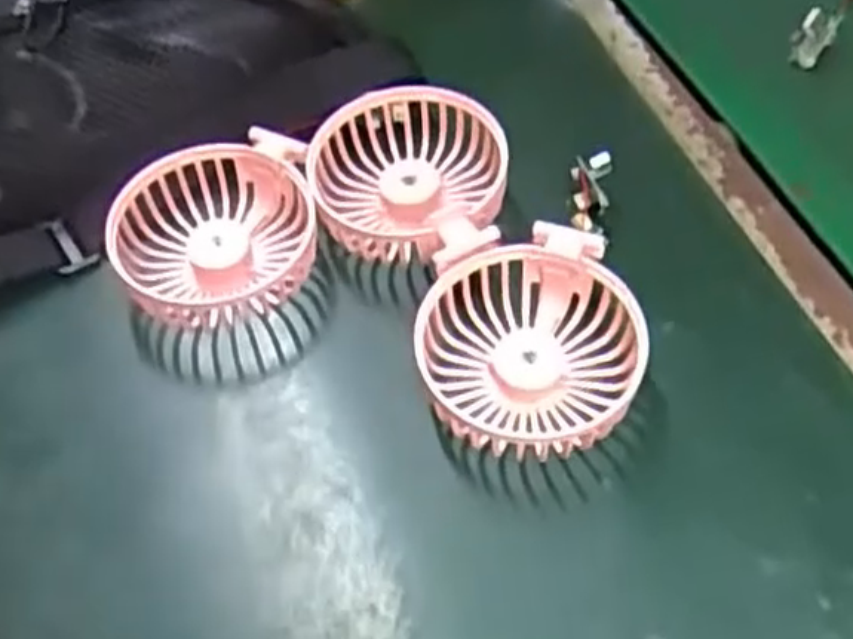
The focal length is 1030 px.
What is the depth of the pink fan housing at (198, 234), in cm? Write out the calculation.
Edge pixels: (104, 229), (318, 229)
Actual size: about 9.7 cm
Size in pixels = 318 - 104 = 214 px
Distance from the camera = focal length * actual size / size in pixels = 1030 * 9.7 / 214 = 46.7 cm
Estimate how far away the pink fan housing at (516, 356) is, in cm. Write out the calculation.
Edge pixels: (413, 341), (650, 341)
Actual size: about 9.6 cm
Size in pixels = 650 - 413 = 237 px
Distance from the camera = focal length * actual size / size in pixels = 1030 * 9.6 / 237 = 41.7 cm
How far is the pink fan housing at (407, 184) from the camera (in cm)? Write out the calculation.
Edge pixels: (304, 174), (508, 174)
Actual size: about 9.5 cm
Size in pixels = 508 - 304 = 204 px
Distance from the camera = focal length * actual size / size in pixels = 1030 * 9.5 / 204 = 48.0 cm
